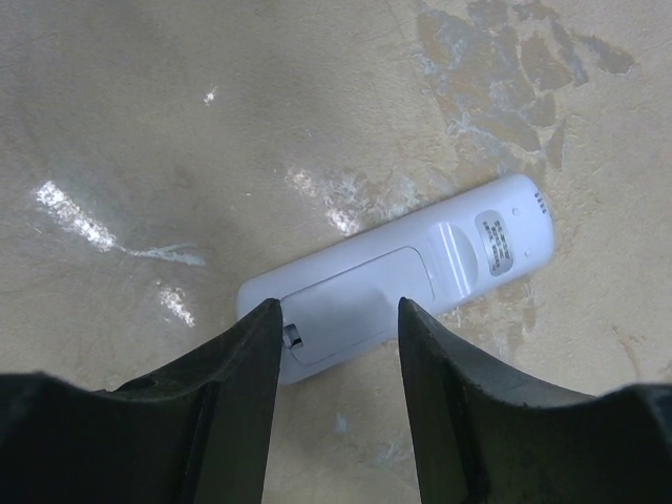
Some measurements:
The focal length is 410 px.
In pixel coordinates, is x of the cover latch located at <292, 336> minus x of the remote control located at <399, 278> negative or positive? -> Negative.
Is it false or true that the remote control located at <399, 278> lies on the side of the cover latch located at <292, 336> opposite the right? -> False.
